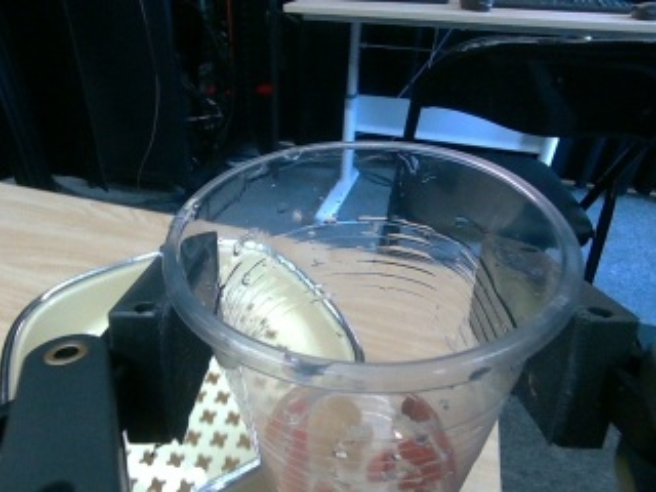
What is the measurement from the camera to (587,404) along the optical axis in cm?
7.5

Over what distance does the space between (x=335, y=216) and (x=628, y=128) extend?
2.699ft

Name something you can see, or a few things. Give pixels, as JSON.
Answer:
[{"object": "clear plastic cup", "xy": [372, 308]}]

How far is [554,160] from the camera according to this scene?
6.536ft

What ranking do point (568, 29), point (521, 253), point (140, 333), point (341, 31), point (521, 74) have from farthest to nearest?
point (341, 31)
point (568, 29)
point (521, 74)
point (521, 253)
point (140, 333)

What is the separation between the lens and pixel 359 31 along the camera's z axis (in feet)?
5.275

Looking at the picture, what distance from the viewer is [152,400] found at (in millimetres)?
71

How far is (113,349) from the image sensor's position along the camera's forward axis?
0.069 meters

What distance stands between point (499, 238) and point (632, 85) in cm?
78.4

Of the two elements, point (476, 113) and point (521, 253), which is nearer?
point (521, 253)

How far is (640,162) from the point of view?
6.536ft

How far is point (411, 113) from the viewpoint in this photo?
31.74 inches

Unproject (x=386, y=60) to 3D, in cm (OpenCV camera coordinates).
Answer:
(22.3, -71.7, 173.2)

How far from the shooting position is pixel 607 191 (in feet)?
3.085

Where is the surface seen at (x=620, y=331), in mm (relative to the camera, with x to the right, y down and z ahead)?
(45, 13, 70)

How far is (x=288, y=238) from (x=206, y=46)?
80.51 inches

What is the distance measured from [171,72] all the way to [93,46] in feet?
0.791

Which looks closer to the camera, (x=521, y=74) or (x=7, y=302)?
(x=7, y=302)
